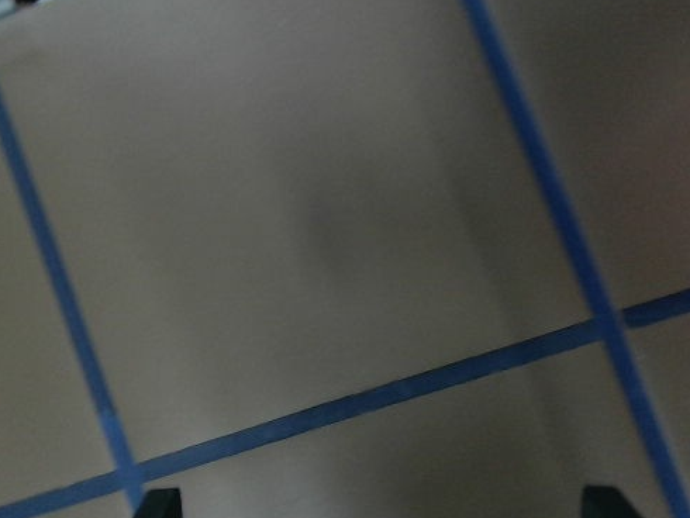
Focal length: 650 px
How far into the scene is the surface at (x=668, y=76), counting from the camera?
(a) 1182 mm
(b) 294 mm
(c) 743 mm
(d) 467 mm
(b) 294 mm
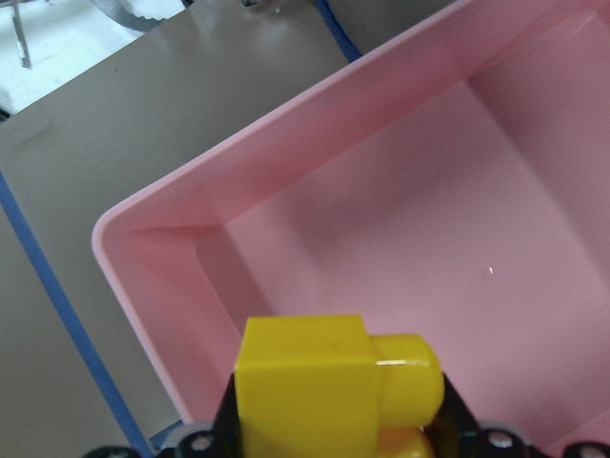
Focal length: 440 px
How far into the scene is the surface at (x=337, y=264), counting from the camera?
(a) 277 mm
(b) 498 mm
(a) 277 mm
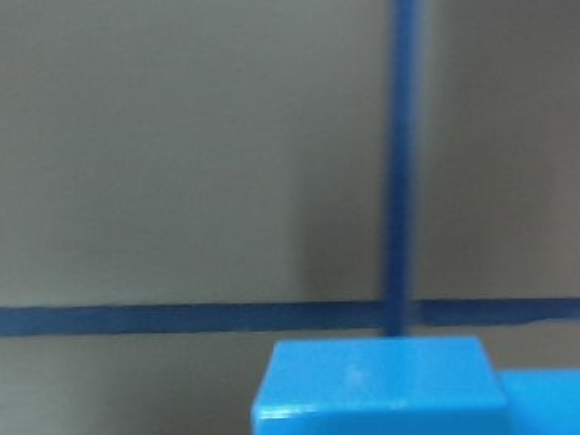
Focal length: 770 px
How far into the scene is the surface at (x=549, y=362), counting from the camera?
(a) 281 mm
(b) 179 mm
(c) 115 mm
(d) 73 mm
(a) 281 mm
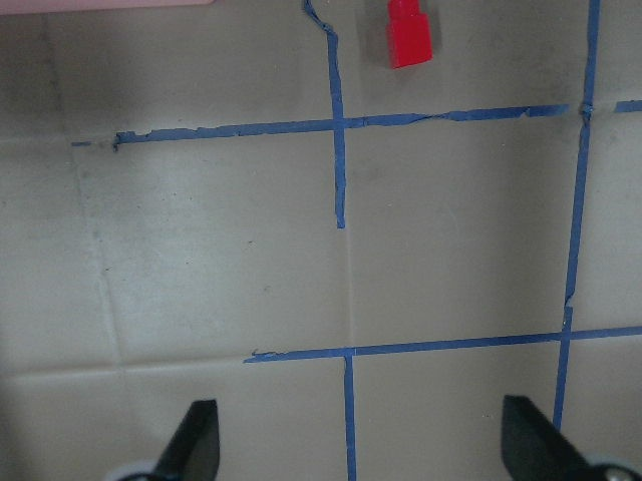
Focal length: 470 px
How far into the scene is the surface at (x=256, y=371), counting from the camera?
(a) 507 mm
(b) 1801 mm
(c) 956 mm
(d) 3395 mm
(a) 507 mm
